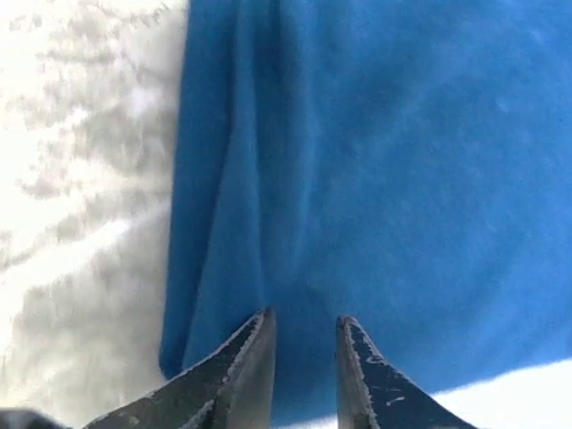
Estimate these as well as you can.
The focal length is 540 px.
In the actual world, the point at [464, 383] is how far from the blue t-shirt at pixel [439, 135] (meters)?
~0.111m
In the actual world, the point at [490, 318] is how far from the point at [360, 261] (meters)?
~0.073m
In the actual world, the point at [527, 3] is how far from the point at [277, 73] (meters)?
~0.094m
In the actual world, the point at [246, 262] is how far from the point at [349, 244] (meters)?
~0.036m
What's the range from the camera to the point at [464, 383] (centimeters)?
I'd say 22.1cm.
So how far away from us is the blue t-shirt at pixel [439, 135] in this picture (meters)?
I'd say 0.178m.
